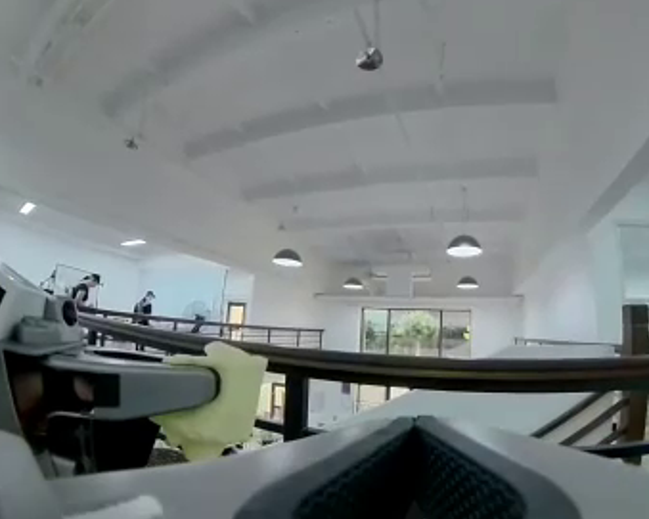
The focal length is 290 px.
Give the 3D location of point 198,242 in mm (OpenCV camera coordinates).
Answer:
(-2605, -359, 6097)

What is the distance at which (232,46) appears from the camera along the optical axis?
2784mm

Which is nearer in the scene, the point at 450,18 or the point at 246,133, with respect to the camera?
the point at 450,18

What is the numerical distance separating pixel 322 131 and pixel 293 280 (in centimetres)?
392.9

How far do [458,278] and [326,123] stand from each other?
14.967ft

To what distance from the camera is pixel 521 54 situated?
214.0cm

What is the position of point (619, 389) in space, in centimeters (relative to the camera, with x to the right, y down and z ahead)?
(66.2, 31.1, 40.6)

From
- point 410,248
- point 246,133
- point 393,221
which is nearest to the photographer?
point 246,133

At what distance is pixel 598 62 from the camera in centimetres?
131.8

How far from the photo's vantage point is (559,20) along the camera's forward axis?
1618mm

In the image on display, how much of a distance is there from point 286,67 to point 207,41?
2.937 ft

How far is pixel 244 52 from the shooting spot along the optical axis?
2.852 metres

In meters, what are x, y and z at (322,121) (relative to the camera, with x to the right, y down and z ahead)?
(-0.087, -1.803, 3.715)

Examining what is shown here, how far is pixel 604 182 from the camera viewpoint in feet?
4.954

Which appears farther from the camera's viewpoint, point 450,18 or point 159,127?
point 159,127

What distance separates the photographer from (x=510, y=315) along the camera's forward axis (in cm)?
558.7

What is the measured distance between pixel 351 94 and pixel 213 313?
5591 millimetres

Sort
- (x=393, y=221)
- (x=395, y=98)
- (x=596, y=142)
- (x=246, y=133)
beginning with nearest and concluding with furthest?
1. (x=596, y=142)
2. (x=395, y=98)
3. (x=246, y=133)
4. (x=393, y=221)

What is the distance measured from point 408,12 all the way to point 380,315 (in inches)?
230.78

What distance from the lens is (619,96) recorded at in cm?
113.4

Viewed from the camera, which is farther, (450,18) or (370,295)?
(370,295)

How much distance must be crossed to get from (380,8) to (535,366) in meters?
3.021

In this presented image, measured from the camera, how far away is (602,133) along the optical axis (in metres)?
1.456
